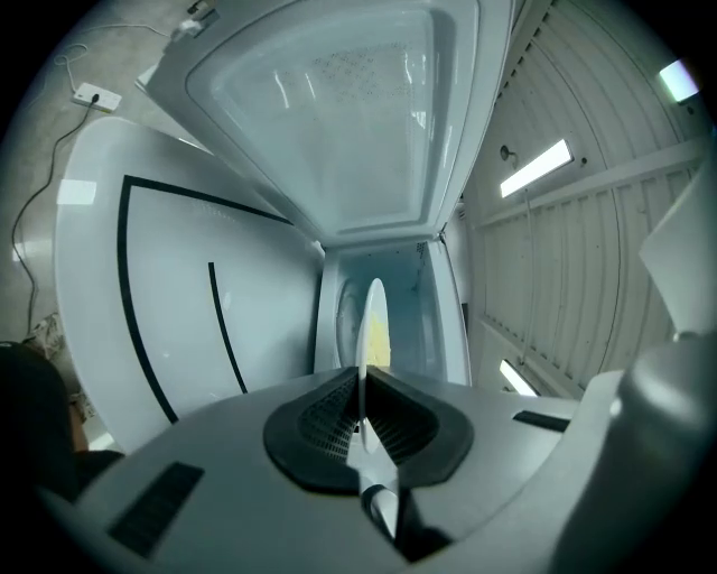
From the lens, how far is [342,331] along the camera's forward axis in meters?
0.30

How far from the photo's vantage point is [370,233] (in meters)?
0.30

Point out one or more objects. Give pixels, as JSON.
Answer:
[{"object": "plate", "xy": [372, 321]}]

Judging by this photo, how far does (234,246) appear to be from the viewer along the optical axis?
5.74 inches

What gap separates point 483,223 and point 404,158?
349.3 centimetres

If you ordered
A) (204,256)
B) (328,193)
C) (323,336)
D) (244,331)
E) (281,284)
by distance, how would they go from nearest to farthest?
(204,256) → (244,331) → (328,193) → (281,284) → (323,336)

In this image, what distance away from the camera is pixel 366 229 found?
0.956 ft

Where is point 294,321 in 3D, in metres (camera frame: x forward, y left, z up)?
(0.237, 0.099, -0.056)

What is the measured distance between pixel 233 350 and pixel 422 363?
0.45 meters

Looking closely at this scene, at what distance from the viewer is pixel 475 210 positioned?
2.94m

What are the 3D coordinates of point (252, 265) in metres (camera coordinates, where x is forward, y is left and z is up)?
(0.170, 0.121, 0.021)

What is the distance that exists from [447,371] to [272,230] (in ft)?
1.04

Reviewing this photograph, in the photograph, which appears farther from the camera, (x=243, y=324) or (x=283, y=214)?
(x=283, y=214)

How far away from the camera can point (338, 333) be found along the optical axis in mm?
293

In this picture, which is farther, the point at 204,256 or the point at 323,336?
the point at 323,336

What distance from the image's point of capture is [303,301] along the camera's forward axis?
0.882 ft

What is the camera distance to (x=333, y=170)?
0.501 ft
